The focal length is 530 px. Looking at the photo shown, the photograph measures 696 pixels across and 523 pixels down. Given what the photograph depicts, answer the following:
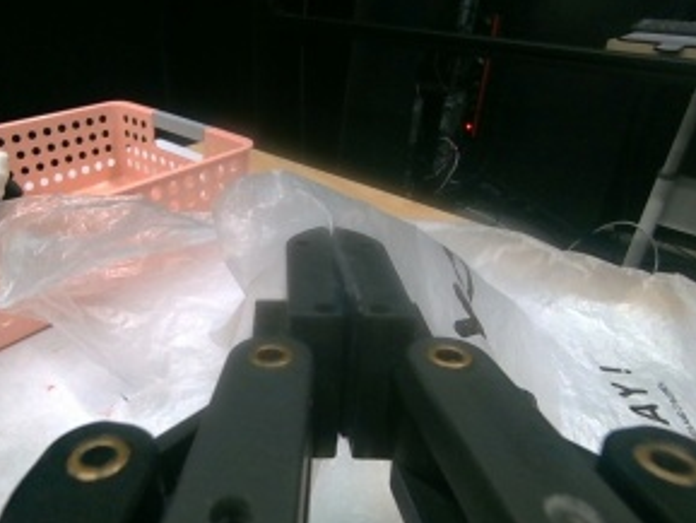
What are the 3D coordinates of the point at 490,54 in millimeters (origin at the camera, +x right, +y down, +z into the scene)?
(262, -388, 1012)

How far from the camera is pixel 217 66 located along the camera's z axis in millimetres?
1428

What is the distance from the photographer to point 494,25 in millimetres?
1826

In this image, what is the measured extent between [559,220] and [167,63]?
4.314ft

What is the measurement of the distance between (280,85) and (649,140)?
1.03 metres

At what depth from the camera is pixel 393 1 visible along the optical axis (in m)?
1.50

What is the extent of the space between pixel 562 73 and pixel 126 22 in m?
1.29

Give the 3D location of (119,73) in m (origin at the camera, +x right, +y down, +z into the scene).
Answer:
(-0.571, -0.470, 1.246)

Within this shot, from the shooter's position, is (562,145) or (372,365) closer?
(372,365)

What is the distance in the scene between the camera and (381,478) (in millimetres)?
241

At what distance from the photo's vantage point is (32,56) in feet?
3.45

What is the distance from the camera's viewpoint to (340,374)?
85mm

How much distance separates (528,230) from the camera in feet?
5.98

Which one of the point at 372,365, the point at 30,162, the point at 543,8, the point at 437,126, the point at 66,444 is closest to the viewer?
the point at 66,444

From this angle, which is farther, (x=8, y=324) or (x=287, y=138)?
(x=287, y=138)

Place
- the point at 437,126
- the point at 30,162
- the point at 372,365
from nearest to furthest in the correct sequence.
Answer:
the point at 372,365 < the point at 30,162 < the point at 437,126

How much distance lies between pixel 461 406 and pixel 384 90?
5.530 feet

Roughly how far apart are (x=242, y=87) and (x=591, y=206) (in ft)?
3.68

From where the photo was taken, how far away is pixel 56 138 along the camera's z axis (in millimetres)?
482

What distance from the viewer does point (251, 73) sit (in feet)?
4.82

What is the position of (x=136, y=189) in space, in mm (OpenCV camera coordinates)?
(-145, -49, 343)

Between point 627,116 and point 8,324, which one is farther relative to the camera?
point 627,116

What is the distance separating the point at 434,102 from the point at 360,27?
0.79 metres
